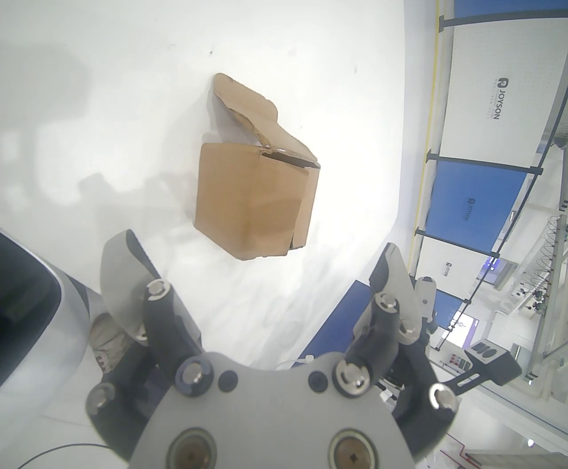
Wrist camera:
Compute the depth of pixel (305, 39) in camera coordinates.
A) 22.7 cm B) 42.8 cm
A
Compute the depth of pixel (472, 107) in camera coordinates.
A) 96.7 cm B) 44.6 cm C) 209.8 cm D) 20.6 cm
C
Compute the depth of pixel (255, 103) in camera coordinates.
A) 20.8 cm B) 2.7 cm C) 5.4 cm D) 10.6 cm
A
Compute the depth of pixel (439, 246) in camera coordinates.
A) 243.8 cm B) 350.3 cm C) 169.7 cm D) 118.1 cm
B
